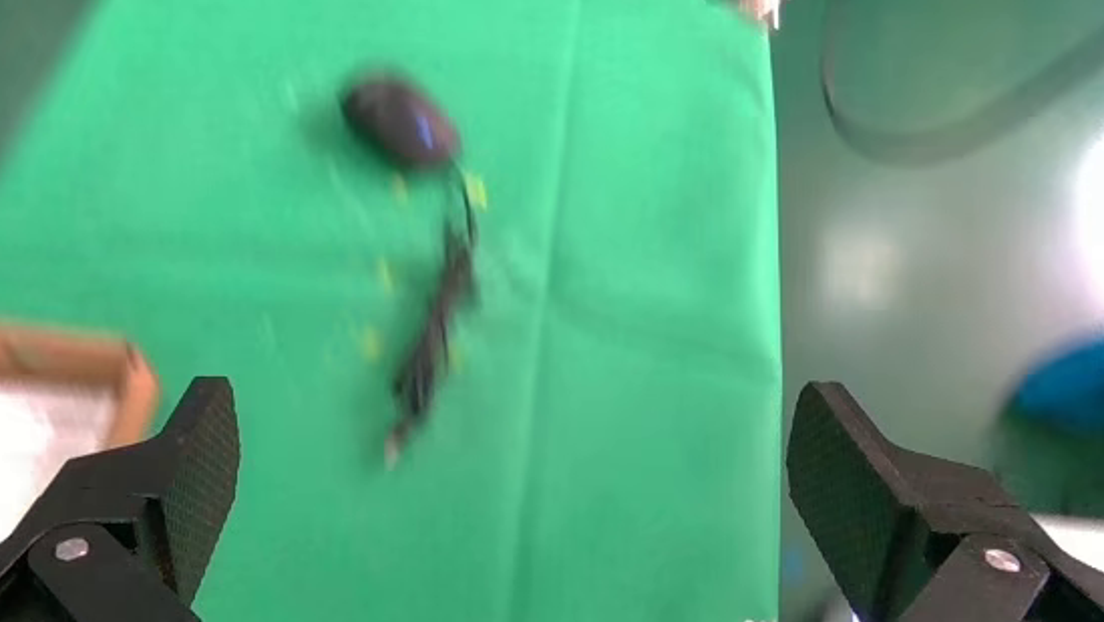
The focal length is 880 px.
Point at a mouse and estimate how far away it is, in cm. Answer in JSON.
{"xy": [397, 119], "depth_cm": 62.0}
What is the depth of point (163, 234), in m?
0.616
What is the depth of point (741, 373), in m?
0.563
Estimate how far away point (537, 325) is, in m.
0.580
